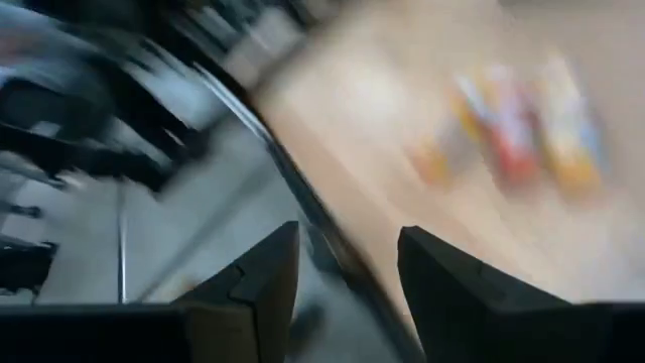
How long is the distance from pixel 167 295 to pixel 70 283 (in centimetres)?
154.8

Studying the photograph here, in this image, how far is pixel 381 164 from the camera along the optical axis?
0.39 metres

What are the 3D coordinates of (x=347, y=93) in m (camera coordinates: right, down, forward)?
(0.039, -0.128, 0.483)

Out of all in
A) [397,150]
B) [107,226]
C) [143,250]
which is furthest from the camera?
[107,226]

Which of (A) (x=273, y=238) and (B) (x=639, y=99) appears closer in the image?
(A) (x=273, y=238)

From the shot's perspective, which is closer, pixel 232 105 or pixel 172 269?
pixel 232 105

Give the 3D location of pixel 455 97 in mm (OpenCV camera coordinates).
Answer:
(153, -94, 372)

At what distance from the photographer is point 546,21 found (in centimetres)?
34.6

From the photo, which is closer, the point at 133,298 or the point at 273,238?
the point at 273,238

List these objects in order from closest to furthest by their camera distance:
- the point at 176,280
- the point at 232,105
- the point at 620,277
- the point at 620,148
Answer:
the point at 620,277, the point at 620,148, the point at 232,105, the point at 176,280

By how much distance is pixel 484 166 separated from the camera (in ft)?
1.04

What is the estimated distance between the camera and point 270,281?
0.222 ft

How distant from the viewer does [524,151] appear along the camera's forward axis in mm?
301

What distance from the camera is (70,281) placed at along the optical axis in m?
2.78

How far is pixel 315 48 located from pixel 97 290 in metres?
2.70

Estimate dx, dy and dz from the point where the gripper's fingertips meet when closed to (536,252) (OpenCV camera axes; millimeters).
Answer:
(163, 40, 152)

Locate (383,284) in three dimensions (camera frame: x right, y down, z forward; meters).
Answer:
(0.062, 0.105, 0.325)

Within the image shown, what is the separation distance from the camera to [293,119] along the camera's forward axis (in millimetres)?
532

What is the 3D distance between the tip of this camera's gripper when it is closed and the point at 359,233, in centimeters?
26.3

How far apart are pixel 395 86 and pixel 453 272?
0.40 meters

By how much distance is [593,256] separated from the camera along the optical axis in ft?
0.79

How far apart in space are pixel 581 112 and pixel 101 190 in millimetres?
3908

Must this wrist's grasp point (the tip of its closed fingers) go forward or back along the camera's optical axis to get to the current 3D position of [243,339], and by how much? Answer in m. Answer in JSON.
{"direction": "back", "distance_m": 0.056}

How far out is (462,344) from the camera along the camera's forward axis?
6.6cm

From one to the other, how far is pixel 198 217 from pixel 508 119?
1989 millimetres

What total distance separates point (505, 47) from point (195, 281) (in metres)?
1.82

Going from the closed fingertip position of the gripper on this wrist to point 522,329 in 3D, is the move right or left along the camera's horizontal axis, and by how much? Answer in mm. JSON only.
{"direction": "right", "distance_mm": 20}
